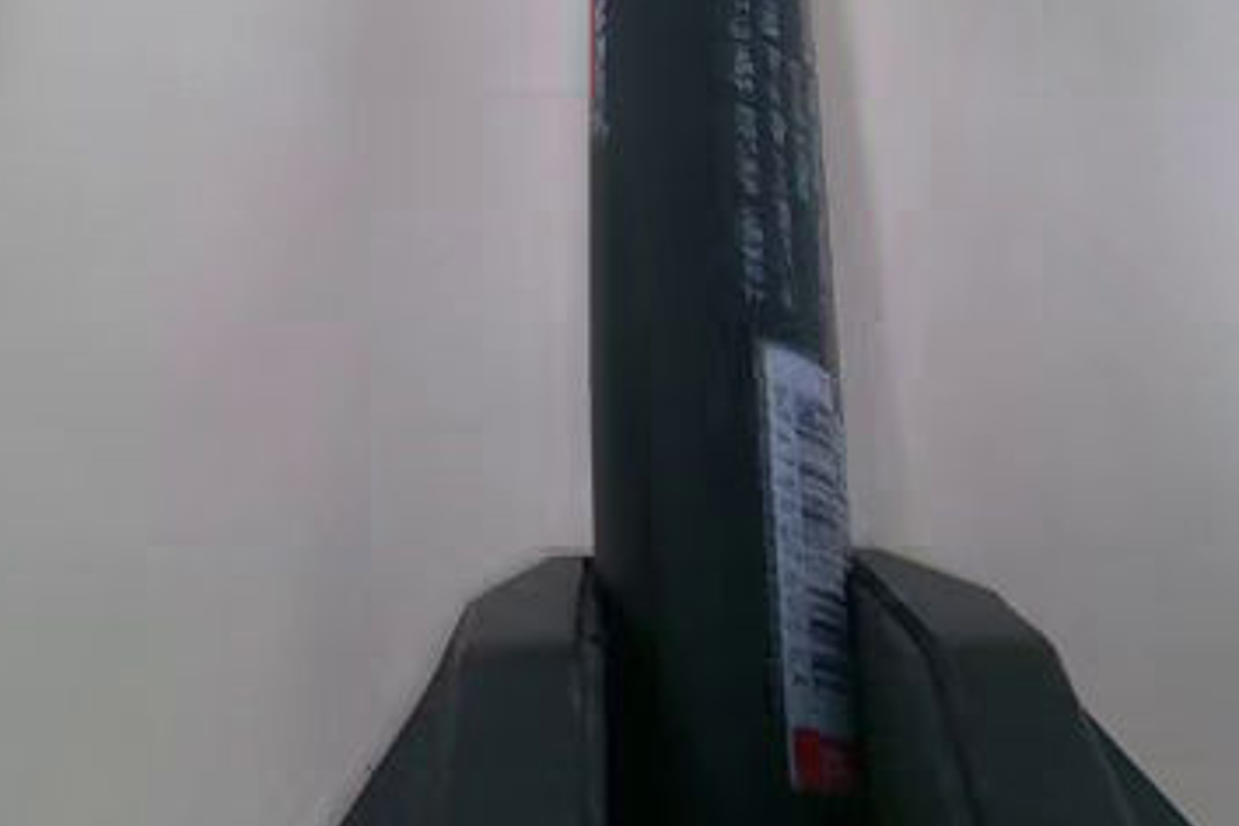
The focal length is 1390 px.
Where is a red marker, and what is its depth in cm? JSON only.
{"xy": [708, 246], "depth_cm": 9.2}
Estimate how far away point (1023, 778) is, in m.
0.066
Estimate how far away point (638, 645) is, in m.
0.085
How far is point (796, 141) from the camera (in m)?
0.098
